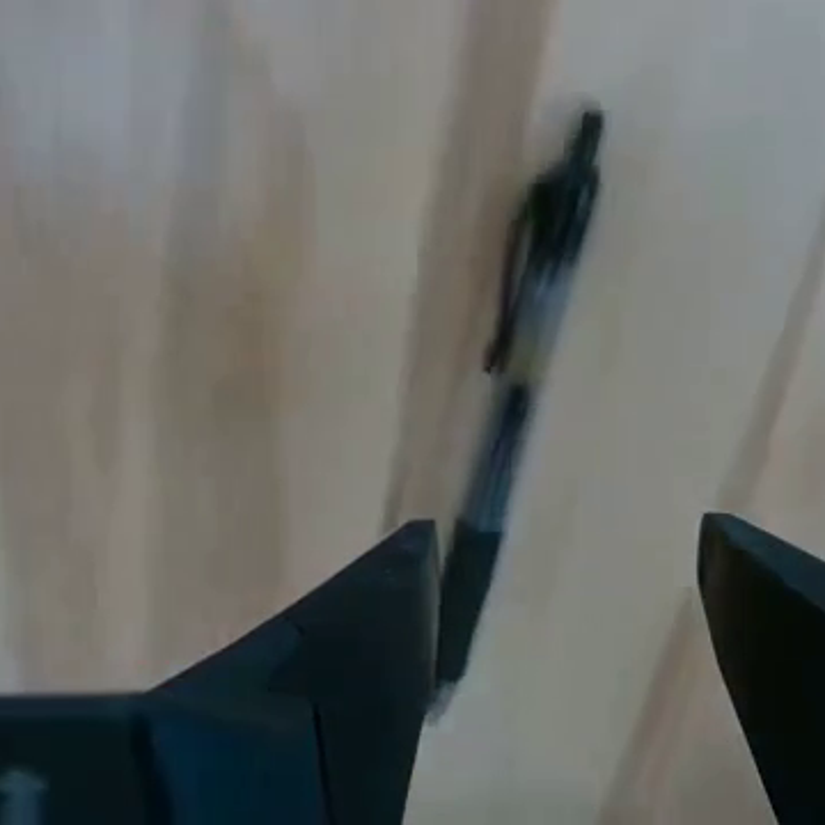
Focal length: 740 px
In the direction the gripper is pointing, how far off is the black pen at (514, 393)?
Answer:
Approximately 59 millimetres
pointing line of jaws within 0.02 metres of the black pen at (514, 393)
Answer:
Yes
